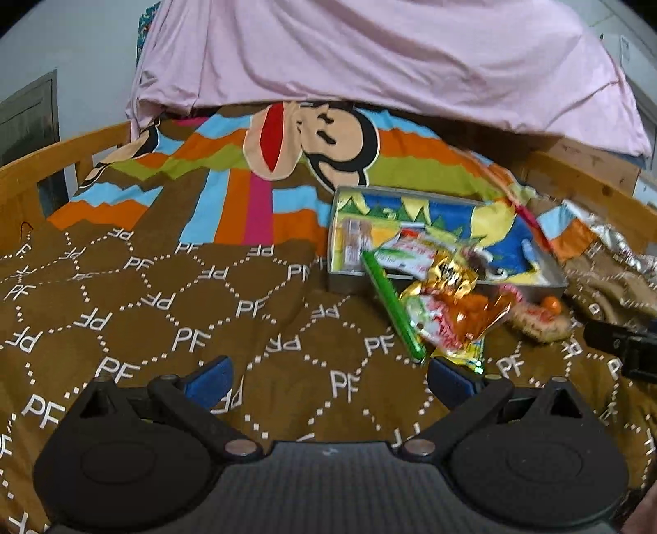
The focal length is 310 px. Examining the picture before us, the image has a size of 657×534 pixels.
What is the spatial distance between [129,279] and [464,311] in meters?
0.358

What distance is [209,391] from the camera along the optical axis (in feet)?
0.356

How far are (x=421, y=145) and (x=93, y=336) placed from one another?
680 mm

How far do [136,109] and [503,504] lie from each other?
0.908m

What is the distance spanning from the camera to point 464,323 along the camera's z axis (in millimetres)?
292

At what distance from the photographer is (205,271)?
1.077 feet

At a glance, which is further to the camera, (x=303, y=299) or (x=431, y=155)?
(x=431, y=155)

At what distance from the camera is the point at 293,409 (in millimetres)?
207

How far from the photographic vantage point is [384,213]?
21.07 inches

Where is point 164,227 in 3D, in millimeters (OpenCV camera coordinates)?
(-235, -82, 376)

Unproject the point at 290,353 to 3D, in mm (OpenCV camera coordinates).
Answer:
(-34, 56, 250)

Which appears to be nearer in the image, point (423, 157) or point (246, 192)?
point (246, 192)

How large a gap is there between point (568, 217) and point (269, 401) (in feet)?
2.043

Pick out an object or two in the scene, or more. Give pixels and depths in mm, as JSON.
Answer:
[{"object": "brown blanket", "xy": [164, 295], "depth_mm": 286}, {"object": "cartoon monkey", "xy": [311, 136], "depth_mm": 577}]

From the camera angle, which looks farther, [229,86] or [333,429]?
[229,86]

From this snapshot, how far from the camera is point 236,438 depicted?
6.2 cm

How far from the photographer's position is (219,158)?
51.0 centimetres

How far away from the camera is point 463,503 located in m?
0.041
